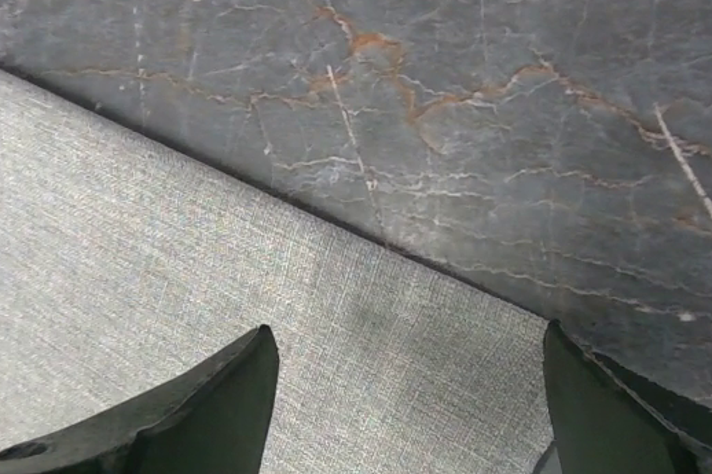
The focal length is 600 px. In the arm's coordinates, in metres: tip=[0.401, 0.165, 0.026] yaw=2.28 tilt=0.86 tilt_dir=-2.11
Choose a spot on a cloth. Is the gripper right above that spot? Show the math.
Cloth: pixel (61, 260)
Spot straight below the gripper: (433, 326)
Offset right in the image: about -0.146 m
Offset up in the image: about 0.014 m
Image right, in the arm's axes = (cos(yaw), sin(yaw)) = (cos(2.28), sin(2.28)) = (-0.651, 0.759)
Image up, in the arm's axes = (-sin(yaw), cos(yaw)) = (-0.759, -0.651)
Move = offset right * image right + offset up * image up = -0.146 * (-0.651, 0.759) + 0.014 * (-0.759, -0.651) = (0.084, -0.120) m
New position = tip + move = (0.401, 0.165) + (0.084, -0.120) = (0.485, 0.045) m
Distance to move = sqrt(0.084^2 + (-0.120)^2) = 0.146 m
Lined up (within 0.02 m)? 0.146 >= 0.02, so no
